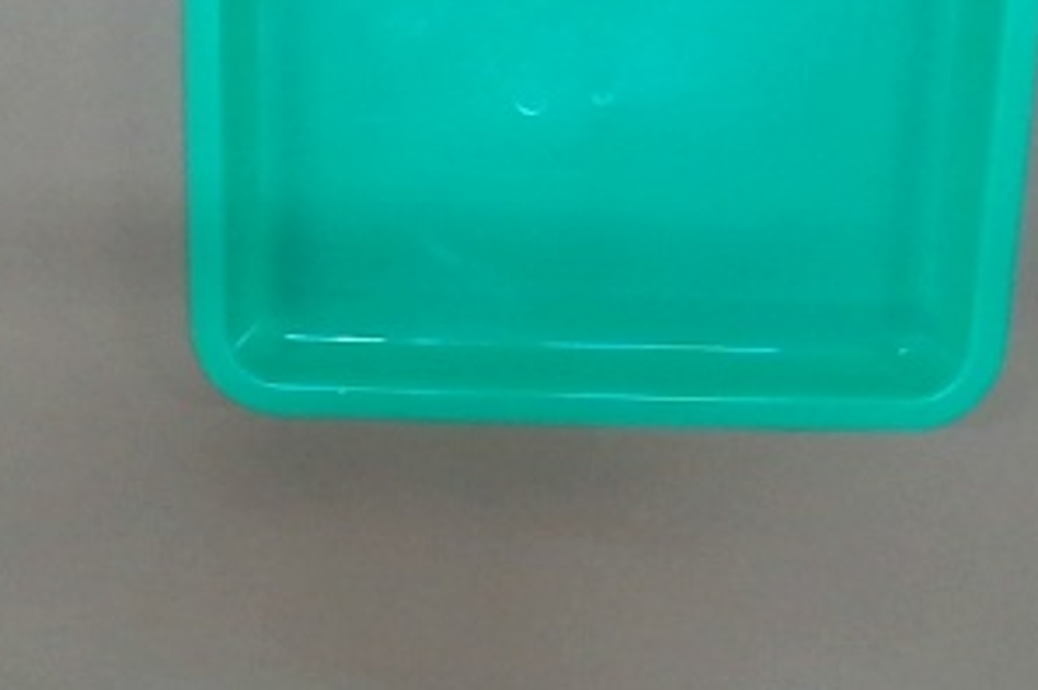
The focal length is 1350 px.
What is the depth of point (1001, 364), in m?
0.586
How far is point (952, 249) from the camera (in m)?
0.559
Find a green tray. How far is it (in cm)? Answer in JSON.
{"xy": [242, 64], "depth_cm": 54.6}
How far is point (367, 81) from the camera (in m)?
0.566
